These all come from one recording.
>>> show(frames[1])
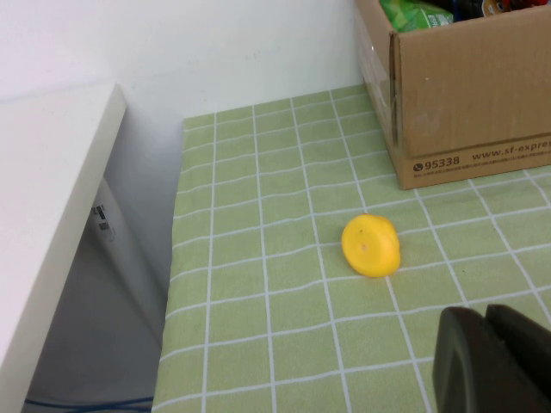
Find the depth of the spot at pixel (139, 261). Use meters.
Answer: Approximately 0.755 meters.
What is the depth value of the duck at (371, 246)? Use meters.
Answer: Approximately 0.409 meters.
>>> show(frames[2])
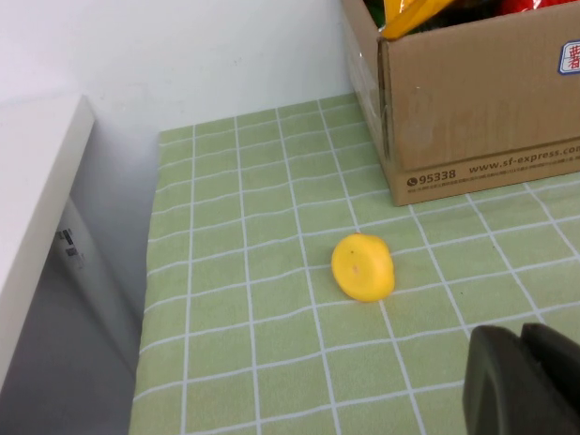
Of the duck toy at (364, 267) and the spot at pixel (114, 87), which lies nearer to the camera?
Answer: The duck toy at (364, 267).
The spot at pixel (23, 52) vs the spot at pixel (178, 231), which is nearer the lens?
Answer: The spot at pixel (178, 231).
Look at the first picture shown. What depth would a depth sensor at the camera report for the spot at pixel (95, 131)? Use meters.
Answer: Approximately 0.589 meters.
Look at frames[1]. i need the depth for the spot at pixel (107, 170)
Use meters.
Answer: Approximately 0.758 meters.
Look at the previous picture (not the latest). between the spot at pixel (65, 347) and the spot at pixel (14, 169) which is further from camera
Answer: The spot at pixel (65, 347).
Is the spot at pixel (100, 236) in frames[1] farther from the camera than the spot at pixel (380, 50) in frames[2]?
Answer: Yes.
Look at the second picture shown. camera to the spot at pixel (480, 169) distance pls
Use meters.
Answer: Approximately 0.475 meters.
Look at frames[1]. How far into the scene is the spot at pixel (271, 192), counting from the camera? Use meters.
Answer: Approximately 0.544 meters.
